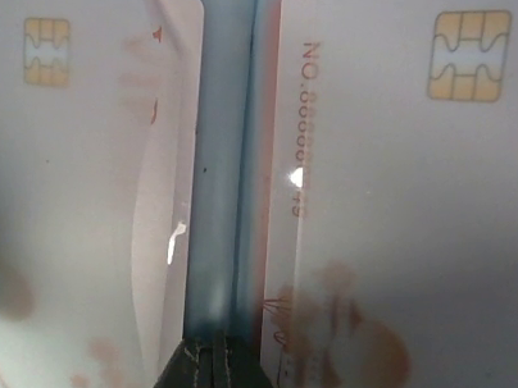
Suppose I rotate this shot 90° clockwise to make it portrait. Will the pale whitish card at (59, 91) sit lower or higher in the frame than the white credit card at (441, 341)?
Answer:
Higher
Should a gripper that must stay clear of the white credit card at (441, 341) avoid moving left from the pale whitish card at (59, 91), as seen by the camera?
Answer:
No
